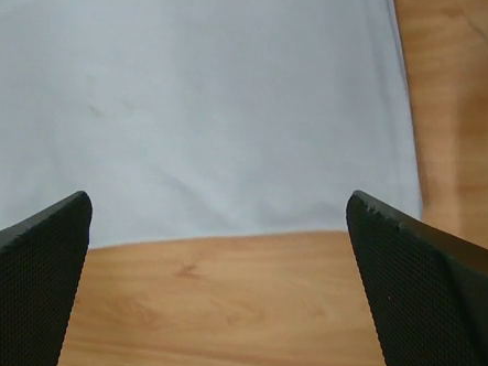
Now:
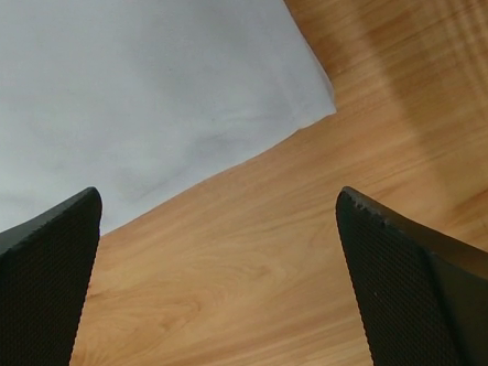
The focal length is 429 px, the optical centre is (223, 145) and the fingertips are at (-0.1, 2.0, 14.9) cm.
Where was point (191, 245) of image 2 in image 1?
[278, 270]
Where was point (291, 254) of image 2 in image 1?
[345, 308]
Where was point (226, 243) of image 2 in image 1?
[303, 279]
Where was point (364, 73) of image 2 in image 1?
[447, 209]
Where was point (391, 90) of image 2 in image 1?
[461, 228]
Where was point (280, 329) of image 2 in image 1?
[311, 362]
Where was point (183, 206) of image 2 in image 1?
[287, 241]
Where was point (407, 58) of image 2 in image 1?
[479, 213]
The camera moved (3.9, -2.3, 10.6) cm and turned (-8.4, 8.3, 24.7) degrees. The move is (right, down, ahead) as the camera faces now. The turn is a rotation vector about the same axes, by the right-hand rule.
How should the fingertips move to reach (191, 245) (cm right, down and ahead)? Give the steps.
Same point in image 1: (278, 270)
Lens distortion: small
Corrected for the turn = (278, 270) rotated by (8.4, -8.3, -24.7) degrees = (249, 185)
Shift in y = 185 - 245 = -60 px
Pixels from centre = 185 - 145 = 40 px
Depth = (focal length × move down - pixels from centre × move ahead) / shift = (429 × (-2.3) - 40 × 10.6) / (-60) = (-986.7 - 424) / (-60) = -1410.7 / (-60) = 23.5 cm
Right of the camera = (x - centre x) × depth / focal length = (191 - 223) × 23.5 / 429 = -1.8 cm
Down from the camera = (y - centre y) × depth / focal length = (245 - 145) × 23.5 / 429 = 5.5 cm
From the fingertips = (right, down, depth) - fingertips = (-1.8, 5.5, 23.5) - (-0.1, 2.0, 14.9) = (-1.7, 3.5, 8.6) cm
Between the fingers? no
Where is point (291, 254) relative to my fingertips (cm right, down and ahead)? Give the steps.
Same point in image 1: (345, 308)
Lens distortion: small
Corrected for the turn = (345, 308) rotated by (8.4, -8.3, -24.7) degrees = (318, 189)
Shift in y = 189 - 254 = -65 px
Pixels from centre = 189 - 145 = 44 px
Depth = (focal length × move down - pixels from centre × move ahead) / shift = (429 × (-2.3) - 44 × 10.6) / (-65) = (-986.7 - 466.4) / (-65) = -1453.1 / (-65) = 22.4 cm
Right of the camera = (x - centre x) × depth / focal length = (291 - 223) × 22.4 / 429 = 3.6 cm
Down from the camera = (y - centre y) × depth / focal length = (254 - 145) × 22.4 / 429 = 5.7 cm
From the fingertips = (right, down, depth) - fingertips = (3.6, 5.7, 22.4) - (-0.1, 2.0, 14.9) = (3.7, 3.7, 7.5) cm
Between the fingers? no
